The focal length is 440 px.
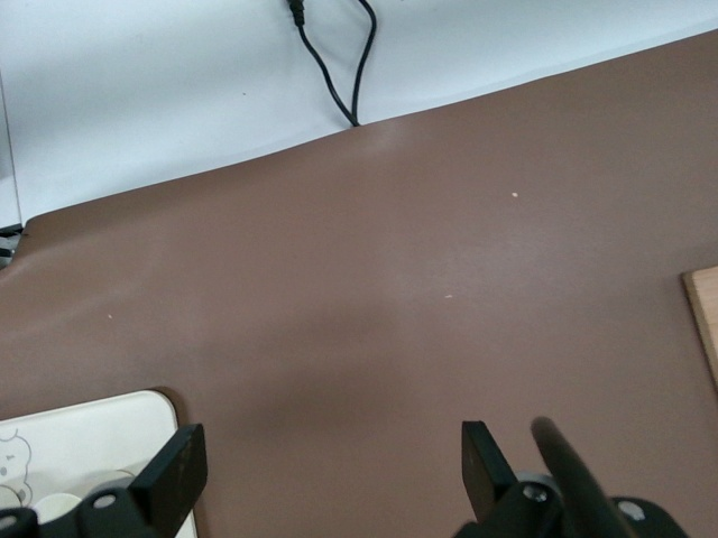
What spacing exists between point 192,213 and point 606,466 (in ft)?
1.670

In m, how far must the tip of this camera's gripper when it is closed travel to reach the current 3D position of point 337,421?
0.310

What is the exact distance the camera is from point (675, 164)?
435 millimetres

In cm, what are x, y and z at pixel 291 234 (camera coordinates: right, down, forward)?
(-7.7, -3.9, 47.7)

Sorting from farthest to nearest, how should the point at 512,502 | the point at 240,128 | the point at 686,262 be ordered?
the point at 240,128 → the point at 686,262 → the point at 512,502

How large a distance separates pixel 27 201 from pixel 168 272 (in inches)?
8.16

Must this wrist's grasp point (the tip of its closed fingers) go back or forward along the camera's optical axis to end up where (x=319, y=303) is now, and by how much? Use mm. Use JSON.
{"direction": "forward", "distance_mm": 304}

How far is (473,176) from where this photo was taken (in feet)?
1.503

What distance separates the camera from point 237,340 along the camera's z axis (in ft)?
1.561

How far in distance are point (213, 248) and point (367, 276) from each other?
0.176 metres

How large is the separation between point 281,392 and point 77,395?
9.47 inches

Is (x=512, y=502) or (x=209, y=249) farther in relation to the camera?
(x=209, y=249)

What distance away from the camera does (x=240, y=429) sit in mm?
469

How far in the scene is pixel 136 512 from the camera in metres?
0.100

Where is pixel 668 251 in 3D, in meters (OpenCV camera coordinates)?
(0.306, -0.019, 0.430)

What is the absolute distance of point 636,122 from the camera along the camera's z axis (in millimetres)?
442

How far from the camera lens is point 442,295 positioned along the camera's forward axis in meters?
0.454

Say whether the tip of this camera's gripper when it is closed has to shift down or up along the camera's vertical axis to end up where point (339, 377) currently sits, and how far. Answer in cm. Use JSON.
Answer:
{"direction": "down", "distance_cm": 5.3}

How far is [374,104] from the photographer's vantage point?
478 mm

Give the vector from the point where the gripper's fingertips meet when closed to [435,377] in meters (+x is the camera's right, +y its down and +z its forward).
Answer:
(0.087, 0.050, 0.285)

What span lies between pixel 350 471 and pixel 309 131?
0.371 metres

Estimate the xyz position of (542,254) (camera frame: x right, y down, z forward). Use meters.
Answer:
(0.185, -0.016, 0.444)

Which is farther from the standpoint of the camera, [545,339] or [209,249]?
[209,249]

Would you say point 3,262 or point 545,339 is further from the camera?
point 3,262

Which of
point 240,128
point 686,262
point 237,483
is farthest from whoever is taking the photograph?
point 240,128

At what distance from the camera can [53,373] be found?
0.499 m

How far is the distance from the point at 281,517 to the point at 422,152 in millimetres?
417
